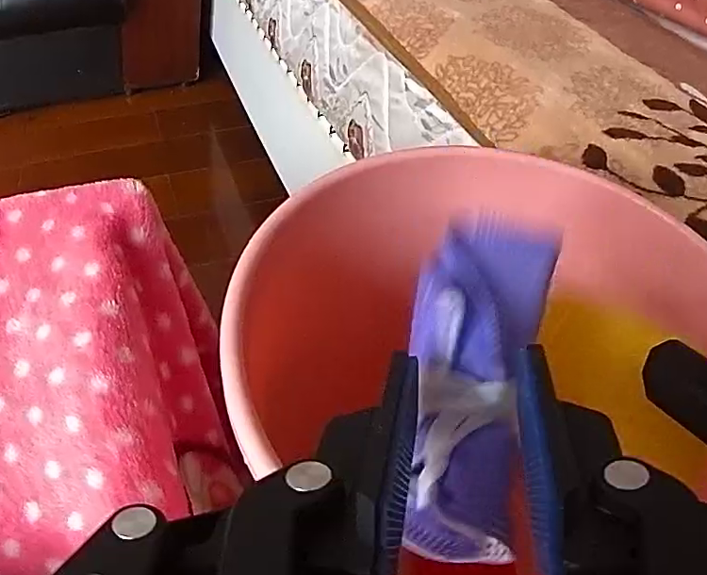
Given the purple face mask @ x=477, y=339 and the pink dotted cloth @ x=22, y=350, return the one farther from the camera.
a) the purple face mask
b) the pink dotted cloth
=> b
How long would a straight line from the pink dotted cloth @ x=22, y=350 to the pink bucket @ x=295, y=312 be?
a) 0.112 m
b) 0.208 m
=> a
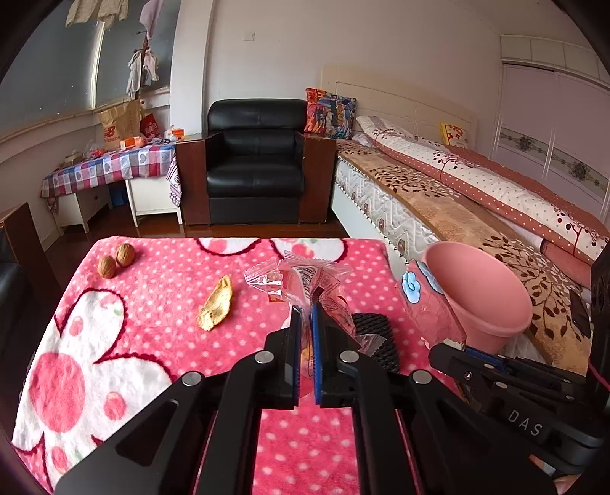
Given the pink dotted blanket @ x=153, y=305 and the bed @ x=458, y=198, return the one farther from the camera.
a) the pink dotted blanket
b) the bed
=> b
How long would a straight line from the black armchair @ x=256, y=160 to the pink dotted blanket @ x=153, y=305 be?
a) 1.304 m
b) 2.009 m
=> a
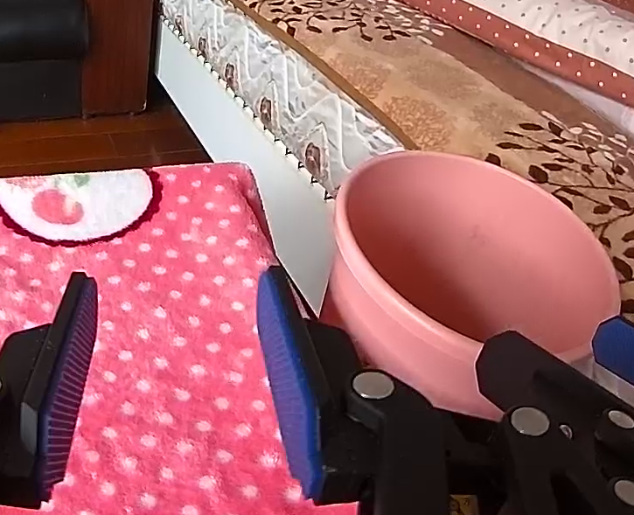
Given the spot at pixel x=194, y=265 and the spot at pixel x=303, y=173, return the one farther from the camera.
a) the spot at pixel x=303, y=173
b) the spot at pixel x=194, y=265
=> a
How long would a straight line from the spot at pixel x=500, y=403 to the spot at pixel x=586, y=94 be?
a) 0.669 m
b) 0.069 m
c) 0.147 m
d) 0.313 m
=> a
